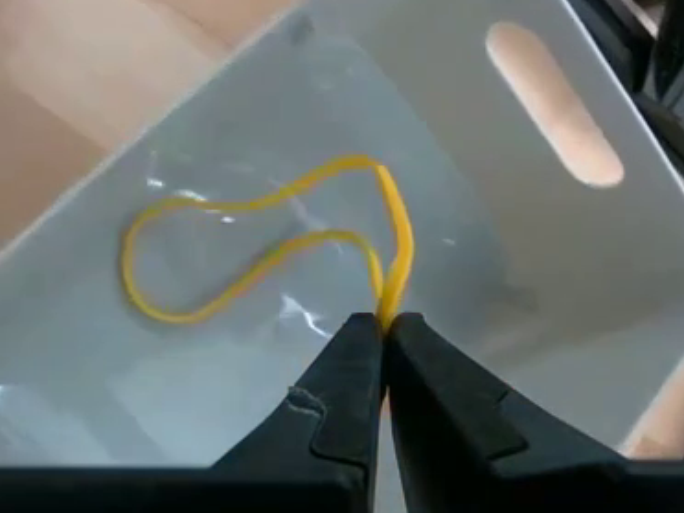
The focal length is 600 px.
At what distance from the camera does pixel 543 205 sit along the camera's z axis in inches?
7.64

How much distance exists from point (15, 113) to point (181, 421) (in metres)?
0.11

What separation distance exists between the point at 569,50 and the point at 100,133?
136 millimetres

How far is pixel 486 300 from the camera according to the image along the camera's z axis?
222 mm

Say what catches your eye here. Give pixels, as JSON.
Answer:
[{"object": "yellow rubber band", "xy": [247, 256]}]

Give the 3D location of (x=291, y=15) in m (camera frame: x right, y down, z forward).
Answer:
(-0.012, -0.059, 0.145)

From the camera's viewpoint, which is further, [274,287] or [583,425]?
[274,287]

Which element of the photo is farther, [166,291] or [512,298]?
[512,298]

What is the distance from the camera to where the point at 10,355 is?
172mm

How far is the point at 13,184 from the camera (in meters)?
0.17

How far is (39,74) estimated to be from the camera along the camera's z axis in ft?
0.57

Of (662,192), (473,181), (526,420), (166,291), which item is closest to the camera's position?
(526,420)

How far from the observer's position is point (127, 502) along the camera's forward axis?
34 millimetres

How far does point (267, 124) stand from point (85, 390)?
10.0 centimetres

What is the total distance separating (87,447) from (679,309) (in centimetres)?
17.8

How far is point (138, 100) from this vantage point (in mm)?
184

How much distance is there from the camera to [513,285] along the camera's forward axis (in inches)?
8.50

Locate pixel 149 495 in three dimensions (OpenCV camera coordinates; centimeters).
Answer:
(-1.1, 1.4, 3.4)
